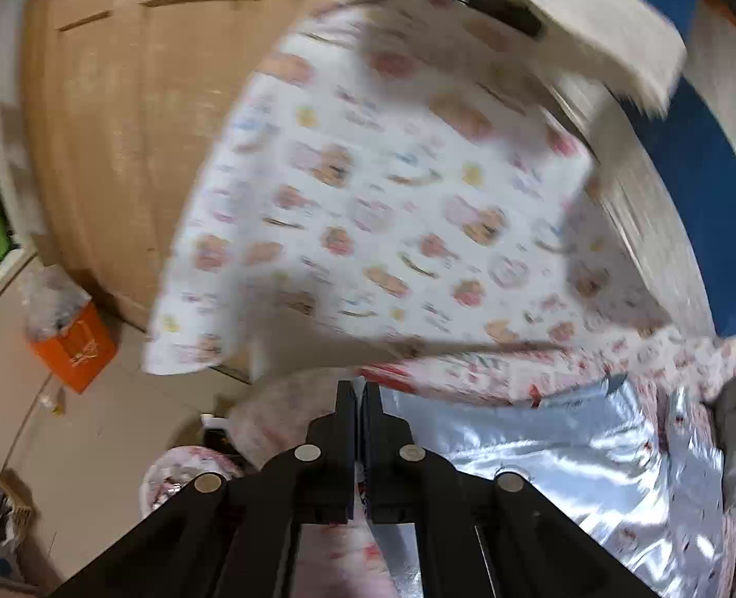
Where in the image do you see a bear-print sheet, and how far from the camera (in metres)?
[380, 210], 0.249 metres

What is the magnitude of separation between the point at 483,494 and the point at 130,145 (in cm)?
67.5

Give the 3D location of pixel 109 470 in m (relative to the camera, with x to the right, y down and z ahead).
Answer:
(-0.695, 0.464, 0.557)

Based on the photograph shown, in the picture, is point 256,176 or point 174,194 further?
point 174,194

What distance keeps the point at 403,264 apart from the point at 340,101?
148 millimetres

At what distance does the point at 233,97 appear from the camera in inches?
13.85

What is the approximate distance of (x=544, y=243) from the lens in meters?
0.23

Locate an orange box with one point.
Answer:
[74, 345]

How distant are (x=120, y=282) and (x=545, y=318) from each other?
1008 millimetres

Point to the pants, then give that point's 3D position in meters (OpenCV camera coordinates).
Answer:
(536,460), at (0.118, 0.109, 0.177)

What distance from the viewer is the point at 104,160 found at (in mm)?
444

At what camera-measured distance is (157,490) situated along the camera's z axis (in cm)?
44.0

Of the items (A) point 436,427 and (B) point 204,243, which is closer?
(A) point 436,427

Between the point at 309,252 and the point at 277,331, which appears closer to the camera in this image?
the point at 309,252

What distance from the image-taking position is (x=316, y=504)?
0.211 feet

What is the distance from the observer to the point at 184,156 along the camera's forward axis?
16.85 inches

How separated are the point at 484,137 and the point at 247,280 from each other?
229 millimetres

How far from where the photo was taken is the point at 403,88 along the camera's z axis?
178mm

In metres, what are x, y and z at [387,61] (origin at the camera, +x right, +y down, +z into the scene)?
(0.015, -0.158, 0.169)

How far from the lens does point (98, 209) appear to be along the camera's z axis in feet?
1.78
